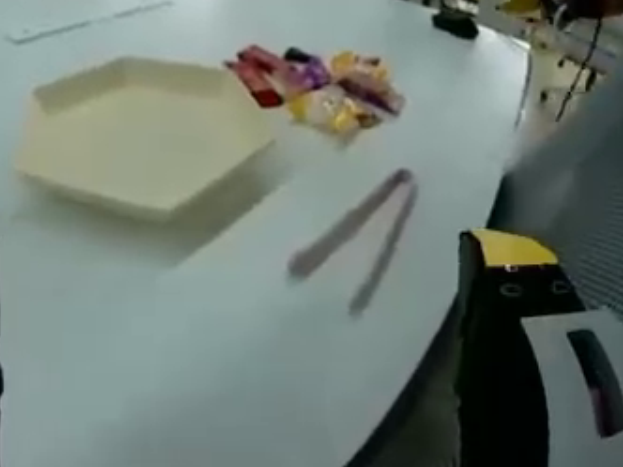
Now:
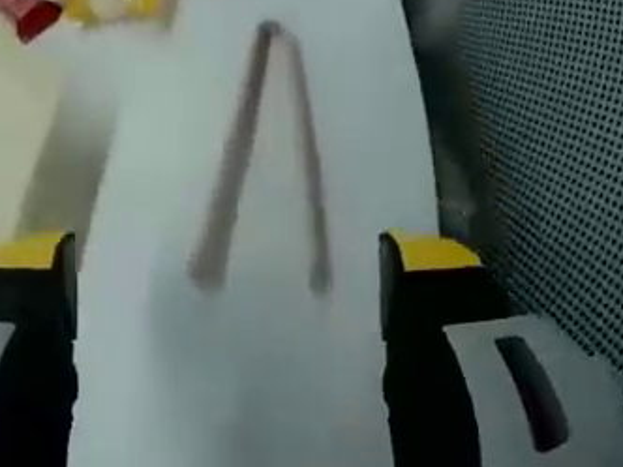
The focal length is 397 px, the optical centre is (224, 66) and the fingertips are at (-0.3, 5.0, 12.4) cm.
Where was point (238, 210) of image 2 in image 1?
[332, 254]
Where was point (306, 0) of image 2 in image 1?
[437, 169]
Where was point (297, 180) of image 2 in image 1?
[375, 254]
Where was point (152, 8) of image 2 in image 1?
[341, 130]
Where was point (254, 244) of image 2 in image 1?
[332, 272]
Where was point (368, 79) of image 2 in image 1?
[448, 226]
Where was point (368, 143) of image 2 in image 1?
[428, 257]
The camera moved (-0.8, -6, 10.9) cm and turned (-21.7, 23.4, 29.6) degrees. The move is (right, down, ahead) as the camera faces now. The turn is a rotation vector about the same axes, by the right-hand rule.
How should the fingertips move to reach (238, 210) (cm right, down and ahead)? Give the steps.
Match in image 1: (332, 254)
Lens distortion: large, but it mostly cancels out here
Without the rotation = (332, 254) rotated by (21.7, -23.4, -29.6) degrees = (203, 63)
Shift in y = 63 - 210 = -147 px
Pixels from centre = 63 - 66 = -3 px
Depth = (focal length * move down - pixels from centre * move ahead) / shift = (397 * (-6) - (-3) * 10.9) / (-147) = (-2382 - (-32.7)) / (-147) = -2349.3 / (-147) = 16.0 cm
Right of the camera ≈ 0.6 cm
Down from the camera ≈ 6.1 cm
Offset = (right, down, depth) - fingertips = (0.6, 6.1, 16.0) - (-0.3, 5.0, 12.4) = (0.9, 1.1, 3.6) cm
Between the fingers? no
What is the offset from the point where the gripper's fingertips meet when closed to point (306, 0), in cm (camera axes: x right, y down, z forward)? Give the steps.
Match in image 1: (437, 169)
Lens distortion: too large to triangulate
Depth ≈ 24.6 cm
Right of the camera = (x - centre x) * depth / focal length = (306 - 224) * 24.6 / 397 = 5.1 cm
Down from the camera = (y - centre y) * depth / focal length = (0 - 66) * 24.6 / 397 = -4.1 cm
Offset = (right, down, depth) - fingertips = (5.1, -4.1, 24.6) - (-0.3, 5.0, 12.4) = (5.4, -9.1, 12.2) cm
Between the fingers? no
